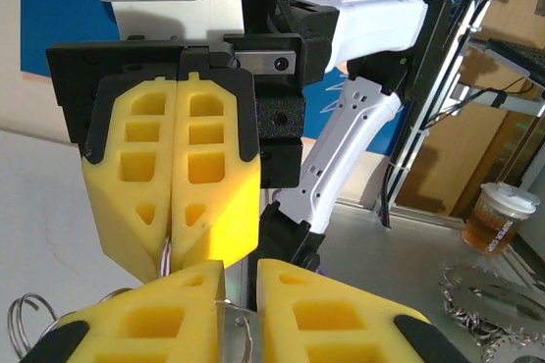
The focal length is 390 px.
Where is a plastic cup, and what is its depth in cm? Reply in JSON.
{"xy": [503, 208], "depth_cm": 72.7}
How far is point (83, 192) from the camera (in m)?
0.670
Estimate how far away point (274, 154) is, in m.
0.167
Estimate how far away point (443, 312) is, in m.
0.599
